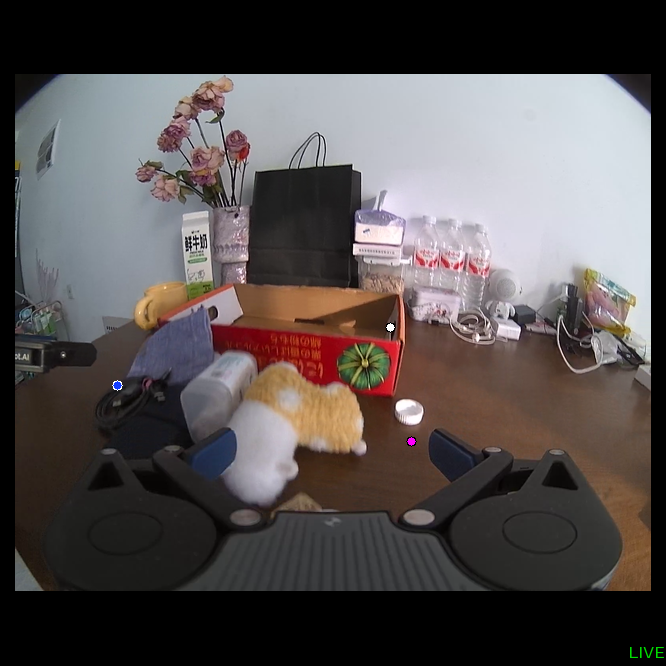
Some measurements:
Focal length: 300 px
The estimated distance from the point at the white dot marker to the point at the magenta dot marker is 25.3 cm.
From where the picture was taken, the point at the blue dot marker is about 29.9 cm away.
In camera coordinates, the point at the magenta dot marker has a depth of 27.3 cm.
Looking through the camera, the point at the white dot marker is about 48.8 cm away.
